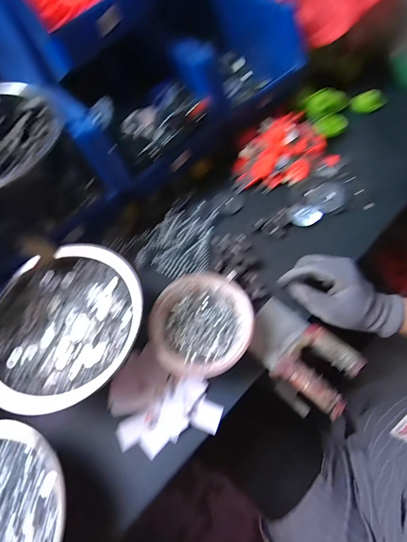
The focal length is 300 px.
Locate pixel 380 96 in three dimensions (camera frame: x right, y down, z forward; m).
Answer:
(0.331, -0.325, 0.551)

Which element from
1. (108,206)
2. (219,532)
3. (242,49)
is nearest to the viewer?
(108,206)

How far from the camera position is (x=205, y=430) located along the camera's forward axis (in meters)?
0.34

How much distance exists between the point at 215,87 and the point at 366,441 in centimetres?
58.7

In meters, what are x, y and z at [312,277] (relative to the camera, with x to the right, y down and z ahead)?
(0.128, 0.007, 0.348)

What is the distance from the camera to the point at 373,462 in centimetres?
41.0

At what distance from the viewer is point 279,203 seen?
1.563 feet

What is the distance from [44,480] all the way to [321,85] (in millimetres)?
755

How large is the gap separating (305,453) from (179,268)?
0.32 metres

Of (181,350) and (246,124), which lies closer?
(181,350)

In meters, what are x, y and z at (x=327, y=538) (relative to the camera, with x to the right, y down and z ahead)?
(0.157, 0.339, 0.374)

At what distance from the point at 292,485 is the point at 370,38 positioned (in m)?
0.76

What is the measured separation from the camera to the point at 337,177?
477 mm

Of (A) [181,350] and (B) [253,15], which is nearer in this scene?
(A) [181,350]

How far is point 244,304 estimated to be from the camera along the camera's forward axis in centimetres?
36.3

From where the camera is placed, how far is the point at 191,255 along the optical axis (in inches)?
17.40

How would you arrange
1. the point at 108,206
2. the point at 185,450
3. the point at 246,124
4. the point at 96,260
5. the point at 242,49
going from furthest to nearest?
the point at 242,49
the point at 246,124
the point at 108,206
the point at 96,260
the point at 185,450

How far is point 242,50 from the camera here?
1.978 ft

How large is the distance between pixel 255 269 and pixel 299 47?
40.7cm

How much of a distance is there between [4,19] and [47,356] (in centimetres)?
39.6

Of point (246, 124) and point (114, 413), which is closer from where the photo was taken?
point (114, 413)

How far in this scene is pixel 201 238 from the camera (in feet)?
1.49

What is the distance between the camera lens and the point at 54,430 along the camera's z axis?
1.108ft
